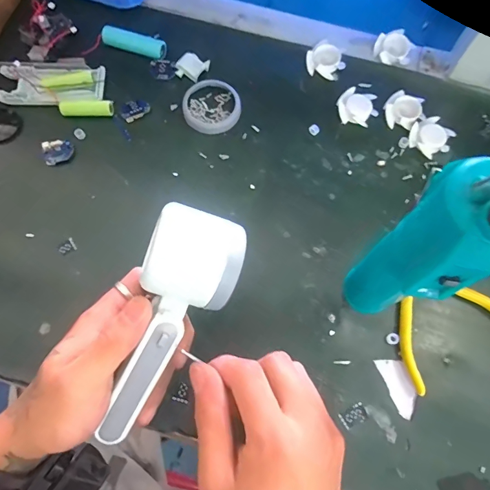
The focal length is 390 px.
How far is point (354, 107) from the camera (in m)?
0.394
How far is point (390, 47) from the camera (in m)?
0.415
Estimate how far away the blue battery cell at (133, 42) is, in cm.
41.7
